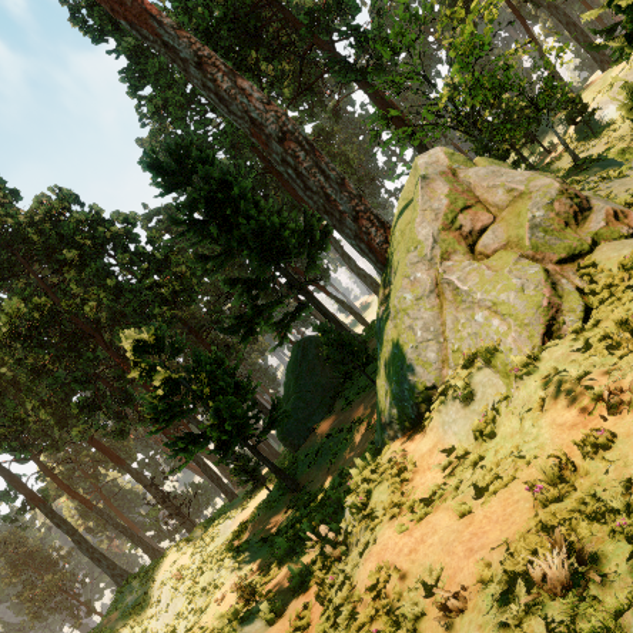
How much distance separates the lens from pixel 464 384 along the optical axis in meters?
8.06

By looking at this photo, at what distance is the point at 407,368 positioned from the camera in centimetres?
1012

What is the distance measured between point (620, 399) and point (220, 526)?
27.0 meters

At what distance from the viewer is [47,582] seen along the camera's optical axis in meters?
59.1

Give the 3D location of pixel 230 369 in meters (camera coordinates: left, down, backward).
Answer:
(3.27, 2.16, -18.13)

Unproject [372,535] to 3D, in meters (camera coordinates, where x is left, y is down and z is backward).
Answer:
(-1.01, 3.85, -7.67)

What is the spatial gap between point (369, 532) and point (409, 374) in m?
3.53

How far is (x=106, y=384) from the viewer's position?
134 ft

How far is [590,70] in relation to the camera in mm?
76025

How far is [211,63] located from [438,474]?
1495cm

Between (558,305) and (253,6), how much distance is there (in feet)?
82.5

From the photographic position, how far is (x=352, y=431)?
17057mm

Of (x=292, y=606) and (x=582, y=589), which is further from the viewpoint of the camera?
(x=292, y=606)

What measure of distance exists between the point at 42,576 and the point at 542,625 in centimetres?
7600

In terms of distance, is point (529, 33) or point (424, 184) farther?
point (529, 33)

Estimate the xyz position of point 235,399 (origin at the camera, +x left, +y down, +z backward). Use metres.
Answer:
(2.76, 3.01, -16.30)

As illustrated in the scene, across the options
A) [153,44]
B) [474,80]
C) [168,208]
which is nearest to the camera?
[153,44]

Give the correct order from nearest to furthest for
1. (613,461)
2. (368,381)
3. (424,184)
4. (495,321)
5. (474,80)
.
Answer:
(613,461)
(495,321)
(424,184)
(368,381)
(474,80)

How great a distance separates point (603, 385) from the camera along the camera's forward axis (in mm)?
5506

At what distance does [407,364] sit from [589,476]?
5.59 meters

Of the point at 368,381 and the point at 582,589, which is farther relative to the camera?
the point at 368,381

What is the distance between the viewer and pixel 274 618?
31.6ft

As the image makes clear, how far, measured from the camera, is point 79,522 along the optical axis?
76523 millimetres
